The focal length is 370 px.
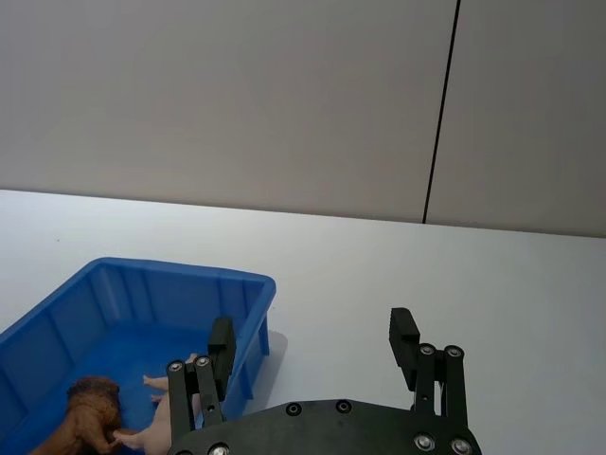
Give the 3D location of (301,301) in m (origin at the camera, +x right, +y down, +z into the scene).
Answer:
(0.000, 0.080, 0.404)

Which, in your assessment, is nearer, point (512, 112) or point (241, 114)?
point (512, 112)

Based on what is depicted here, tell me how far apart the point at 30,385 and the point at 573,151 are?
2.021 ft

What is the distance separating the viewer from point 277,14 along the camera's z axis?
0.46 meters

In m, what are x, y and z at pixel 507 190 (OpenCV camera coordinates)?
(0.280, -0.052, 0.505)

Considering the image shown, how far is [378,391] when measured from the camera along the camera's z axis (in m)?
0.31

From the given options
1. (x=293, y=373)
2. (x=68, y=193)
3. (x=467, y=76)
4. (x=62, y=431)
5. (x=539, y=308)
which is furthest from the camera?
(x=68, y=193)

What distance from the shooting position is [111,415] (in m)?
0.25

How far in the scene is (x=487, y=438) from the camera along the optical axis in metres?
0.27

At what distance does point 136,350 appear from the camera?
1.117 feet

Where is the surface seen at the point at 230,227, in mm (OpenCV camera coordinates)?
(-103, 0, 541)

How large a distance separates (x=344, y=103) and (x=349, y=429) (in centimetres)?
44.9

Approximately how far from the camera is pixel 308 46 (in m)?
0.47

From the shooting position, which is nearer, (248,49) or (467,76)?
(467,76)

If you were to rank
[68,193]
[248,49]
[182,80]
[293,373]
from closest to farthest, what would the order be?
[293,373] < [248,49] < [182,80] < [68,193]

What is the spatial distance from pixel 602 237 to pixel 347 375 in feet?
1.42

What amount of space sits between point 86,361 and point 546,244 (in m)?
0.55

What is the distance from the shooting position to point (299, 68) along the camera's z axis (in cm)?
48.2

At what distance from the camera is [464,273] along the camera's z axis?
1.457 ft

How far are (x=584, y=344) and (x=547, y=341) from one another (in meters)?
0.03

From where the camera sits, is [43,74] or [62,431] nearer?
[62,431]

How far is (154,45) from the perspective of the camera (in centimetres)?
50.2

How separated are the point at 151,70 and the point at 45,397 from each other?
16.56 inches
